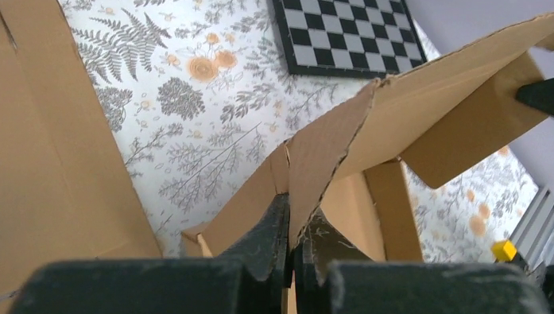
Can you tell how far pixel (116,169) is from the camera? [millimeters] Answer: About 391 mm
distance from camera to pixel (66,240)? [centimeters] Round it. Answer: About 35 cm
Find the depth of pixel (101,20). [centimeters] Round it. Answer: About 46 cm
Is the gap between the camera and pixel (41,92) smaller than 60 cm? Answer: Yep
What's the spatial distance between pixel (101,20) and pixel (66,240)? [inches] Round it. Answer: About 11 in
